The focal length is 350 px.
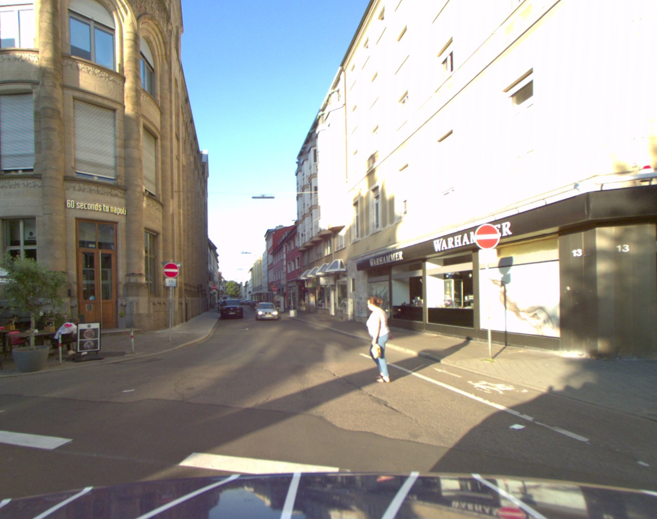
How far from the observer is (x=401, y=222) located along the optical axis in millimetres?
17032

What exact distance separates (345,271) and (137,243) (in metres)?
13.8

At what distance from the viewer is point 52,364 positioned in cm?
918

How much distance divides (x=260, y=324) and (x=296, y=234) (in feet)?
70.4

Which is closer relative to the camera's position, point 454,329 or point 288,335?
point 454,329

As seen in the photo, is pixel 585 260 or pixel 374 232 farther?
pixel 374 232

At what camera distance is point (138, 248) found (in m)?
16.4

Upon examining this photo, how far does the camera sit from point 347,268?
24.8 meters

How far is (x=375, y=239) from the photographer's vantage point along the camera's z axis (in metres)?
20.1

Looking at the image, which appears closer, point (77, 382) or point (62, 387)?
point (62, 387)

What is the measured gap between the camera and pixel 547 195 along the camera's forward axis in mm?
9543

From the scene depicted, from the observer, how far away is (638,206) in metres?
7.70

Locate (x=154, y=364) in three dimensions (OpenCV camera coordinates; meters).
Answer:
(-5.18, 3.07, 9.56)

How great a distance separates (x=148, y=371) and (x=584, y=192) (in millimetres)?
11264

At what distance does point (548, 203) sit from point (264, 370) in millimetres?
7440

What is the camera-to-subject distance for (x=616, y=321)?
316 inches

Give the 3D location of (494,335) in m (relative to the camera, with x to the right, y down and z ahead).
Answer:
(5.00, 2.37, 10.98)

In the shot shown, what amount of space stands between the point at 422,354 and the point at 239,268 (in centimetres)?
6196

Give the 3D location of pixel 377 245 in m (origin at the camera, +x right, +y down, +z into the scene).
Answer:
(2.54, -0.72, 19.76)

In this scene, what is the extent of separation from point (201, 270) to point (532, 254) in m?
35.9

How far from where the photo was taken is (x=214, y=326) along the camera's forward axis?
2135 cm

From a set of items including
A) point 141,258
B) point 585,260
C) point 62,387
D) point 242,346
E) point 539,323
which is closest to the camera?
point 62,387

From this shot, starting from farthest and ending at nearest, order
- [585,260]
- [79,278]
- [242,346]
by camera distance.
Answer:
[79,278] → [242,346] → [585,260]
